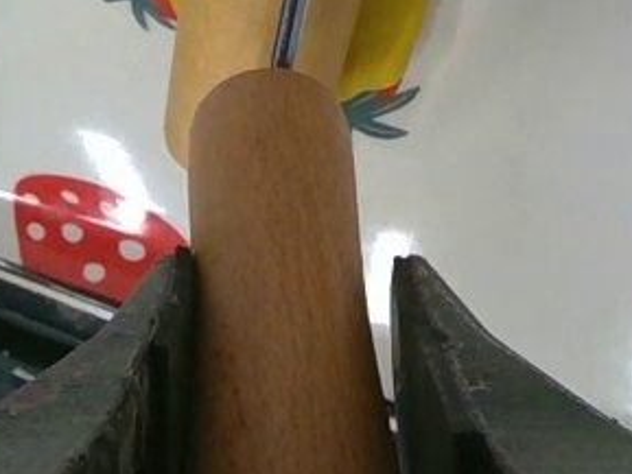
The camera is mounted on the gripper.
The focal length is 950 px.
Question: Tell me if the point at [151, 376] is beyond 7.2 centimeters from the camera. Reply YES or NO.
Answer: YES.

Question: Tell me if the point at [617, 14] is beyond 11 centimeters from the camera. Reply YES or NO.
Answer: YES.

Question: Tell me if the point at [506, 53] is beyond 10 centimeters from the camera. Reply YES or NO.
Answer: YES.

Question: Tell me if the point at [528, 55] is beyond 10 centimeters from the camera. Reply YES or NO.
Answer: YES.

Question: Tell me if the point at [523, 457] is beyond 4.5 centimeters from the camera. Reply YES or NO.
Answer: YES.

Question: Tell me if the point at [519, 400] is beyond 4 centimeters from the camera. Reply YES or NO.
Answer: YES.

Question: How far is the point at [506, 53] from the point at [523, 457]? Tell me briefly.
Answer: Straight-line distance, the point at [506, 53] to the point at [523, 457]: 16.9 centimeters.

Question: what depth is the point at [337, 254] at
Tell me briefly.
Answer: The point at [337, 254] lies at roughly 13.6 centimeters from the camera.

